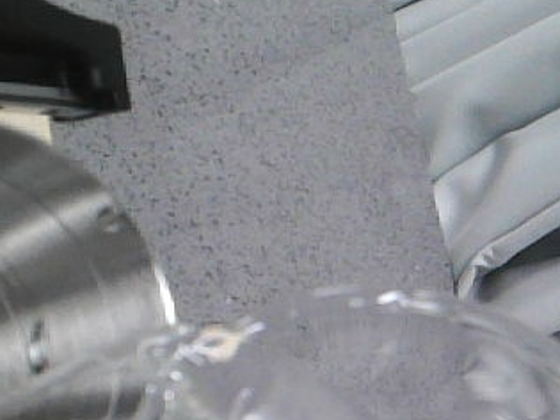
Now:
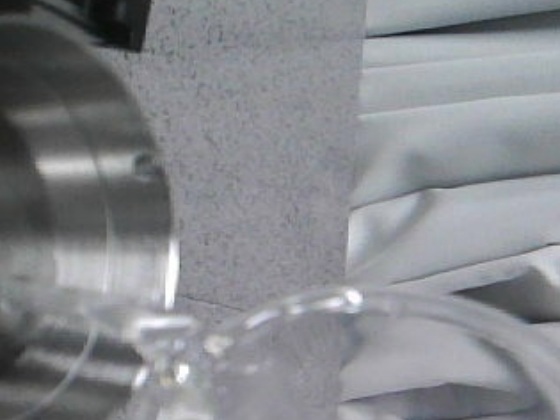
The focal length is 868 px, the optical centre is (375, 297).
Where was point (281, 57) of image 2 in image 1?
[314, 61]
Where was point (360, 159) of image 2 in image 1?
[425, 130]
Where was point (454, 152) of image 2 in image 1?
[514, 90]
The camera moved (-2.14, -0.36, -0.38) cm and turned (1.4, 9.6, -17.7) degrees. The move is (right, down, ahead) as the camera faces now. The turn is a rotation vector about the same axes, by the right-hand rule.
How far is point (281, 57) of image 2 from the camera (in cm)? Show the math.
Same point in image 1: (314, 61)
Lens distortion: small
With the camera's turn undone = (314, 61) rotated by (-1.4, -9.6, 17.7) degrees = (241, 49)
Parallax in x = 241 − 281 = -40 px
Pixels from centre = 241 − 375 = -134 px
Depth = (focal length × move right − pixels from centre × move ahead) / parallax = (868 × (-2.14) − (-134) × (-0.38)) / (-40) = (-1857.52 − 50.92) / (-40) = -1908.44 / (-40) = 47.7 cm
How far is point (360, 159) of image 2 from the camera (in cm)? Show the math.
Same point in image 1: (425, 130)
Lens distortion: small
With the camera's turn undone = (425, 130) rotated by (-1.4, -9.6, 17.7) degrees = (327, 152)
Parallax in x = 327 − 360 = -33 px
Pixels from centre = 327 − 375 = -48 px
Depth = (focal length × move right − pixels from centre × move ahead) / parallax = (868 × (-2.14) − (-48) × (-0.38)) / (-33) = (-1857.52 − 18.24) / (-33) = -1875.76 / (-33) = 56.8 cm
